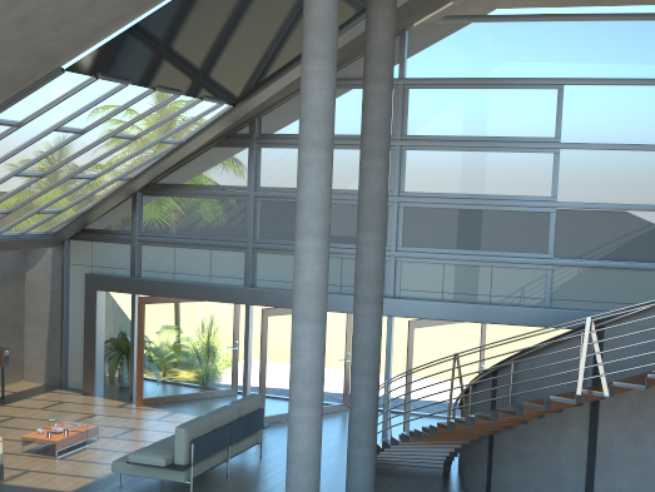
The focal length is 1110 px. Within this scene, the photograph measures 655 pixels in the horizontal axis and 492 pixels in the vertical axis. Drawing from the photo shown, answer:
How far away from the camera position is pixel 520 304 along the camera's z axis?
17.5 meters

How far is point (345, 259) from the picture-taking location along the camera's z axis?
18340 mm

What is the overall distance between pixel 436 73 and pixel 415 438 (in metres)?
6.67

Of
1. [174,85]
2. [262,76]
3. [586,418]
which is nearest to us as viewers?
[586,418]

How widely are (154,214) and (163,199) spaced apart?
33 centimetres

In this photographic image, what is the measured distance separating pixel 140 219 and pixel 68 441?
5286 mm

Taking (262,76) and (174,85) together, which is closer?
(174,85)

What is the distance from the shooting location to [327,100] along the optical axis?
11.8 meters

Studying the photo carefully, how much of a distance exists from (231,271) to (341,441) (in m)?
3.64

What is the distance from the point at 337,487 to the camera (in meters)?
14.8

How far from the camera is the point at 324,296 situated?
39.1 ft

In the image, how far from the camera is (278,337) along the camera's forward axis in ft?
61.2

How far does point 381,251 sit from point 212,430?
328cm

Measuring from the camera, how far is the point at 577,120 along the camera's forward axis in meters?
17.3

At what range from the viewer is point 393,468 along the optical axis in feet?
52.3

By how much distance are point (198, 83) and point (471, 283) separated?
17.9 ft

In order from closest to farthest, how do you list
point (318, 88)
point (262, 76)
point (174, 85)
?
point (318, 88)
point (174, 85)
point (262, 76)

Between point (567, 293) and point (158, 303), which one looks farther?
point (158, 303)

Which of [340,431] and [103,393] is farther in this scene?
[103,393]

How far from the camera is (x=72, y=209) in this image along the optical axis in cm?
1909

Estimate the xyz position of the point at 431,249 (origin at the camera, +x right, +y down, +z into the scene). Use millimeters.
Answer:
(1647, 66, 17862)

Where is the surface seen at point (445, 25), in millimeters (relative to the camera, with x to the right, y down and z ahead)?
(1825, -3434, 17719)

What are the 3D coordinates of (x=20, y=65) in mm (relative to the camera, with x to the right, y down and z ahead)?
(-3353, -1972, 12060)
